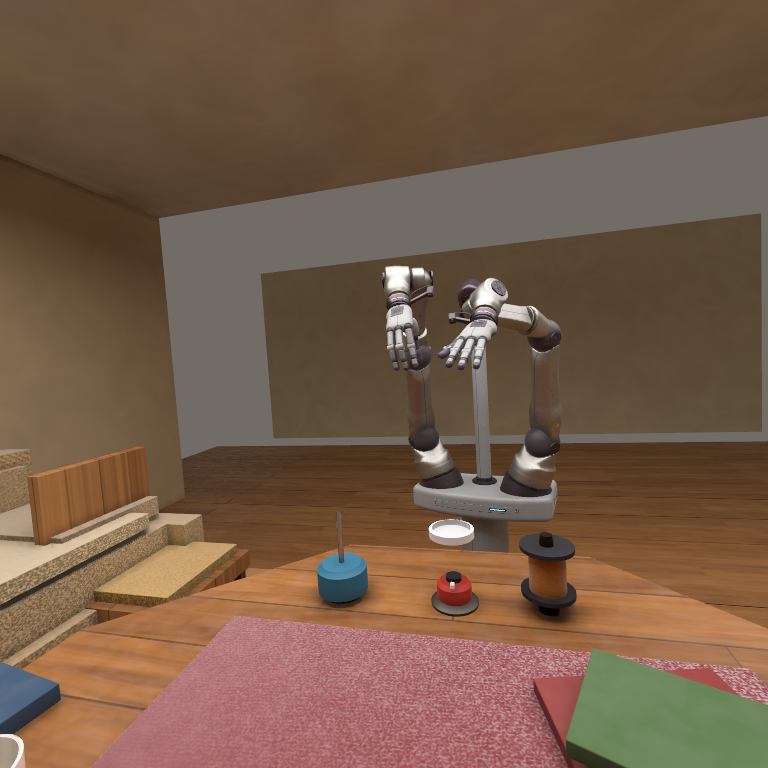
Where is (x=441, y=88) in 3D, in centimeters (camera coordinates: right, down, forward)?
(32.3, -166.0, 233.6)

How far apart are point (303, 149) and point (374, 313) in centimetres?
383.1

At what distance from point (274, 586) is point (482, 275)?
5.95m

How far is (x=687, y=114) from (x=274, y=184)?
118.43 inches

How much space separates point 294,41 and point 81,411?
114.65 inches

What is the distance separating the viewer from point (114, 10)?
1.71 metres

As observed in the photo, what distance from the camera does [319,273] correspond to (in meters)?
6.86

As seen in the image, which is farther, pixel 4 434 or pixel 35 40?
pixel 4 434

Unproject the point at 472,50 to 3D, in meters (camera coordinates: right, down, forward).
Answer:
(0.438, -1.649, 2.056)

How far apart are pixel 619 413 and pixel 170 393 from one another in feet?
18.96

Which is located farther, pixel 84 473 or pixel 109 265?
pixel 109 265

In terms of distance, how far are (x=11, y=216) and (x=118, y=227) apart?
871mm

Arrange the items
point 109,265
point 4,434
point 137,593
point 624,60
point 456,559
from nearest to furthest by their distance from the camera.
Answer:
point 456,559 → point 137,593 → point 624,60 → point 4,434 → point 109,265

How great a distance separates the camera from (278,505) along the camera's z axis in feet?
12.53

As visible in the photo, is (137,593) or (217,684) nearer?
(217,684)

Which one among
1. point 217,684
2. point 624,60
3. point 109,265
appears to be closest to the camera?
point 217,684

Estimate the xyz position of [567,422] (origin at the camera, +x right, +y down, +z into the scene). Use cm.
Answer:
(269.9, 56.6, 611.7)

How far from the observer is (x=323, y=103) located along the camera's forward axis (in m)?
2.41

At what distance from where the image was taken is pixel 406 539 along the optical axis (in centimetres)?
294.7

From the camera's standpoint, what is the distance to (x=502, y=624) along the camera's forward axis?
2.530 feet

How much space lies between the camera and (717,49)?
2.16m

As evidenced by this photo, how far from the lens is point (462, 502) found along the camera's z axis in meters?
1.41

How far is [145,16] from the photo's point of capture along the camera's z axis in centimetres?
174.3
